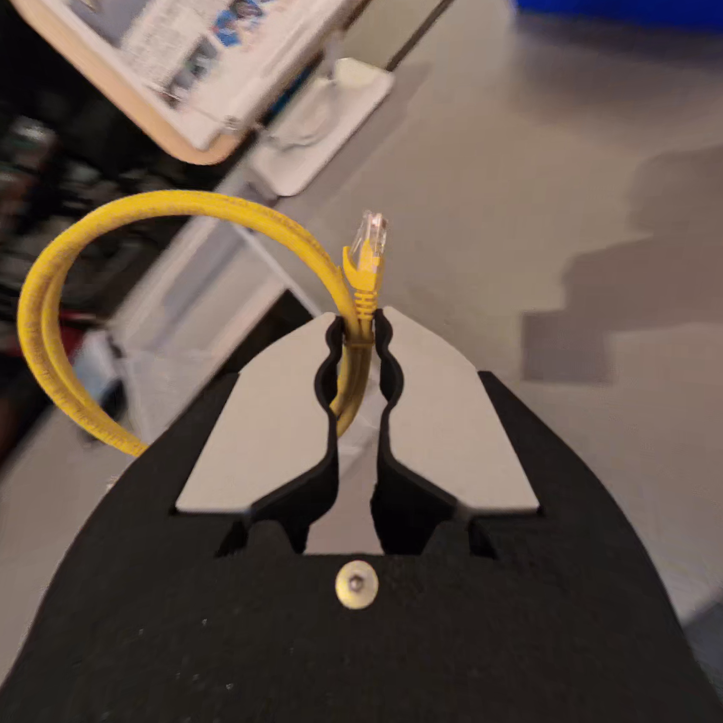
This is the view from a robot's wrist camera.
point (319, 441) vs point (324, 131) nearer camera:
Point (319, 441).
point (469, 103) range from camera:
38.8 cm.
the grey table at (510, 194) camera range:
33.2 cm.
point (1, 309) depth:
233.3 cm.
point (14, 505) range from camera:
70.2 cm.
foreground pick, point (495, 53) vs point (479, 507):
Point (479, 507).
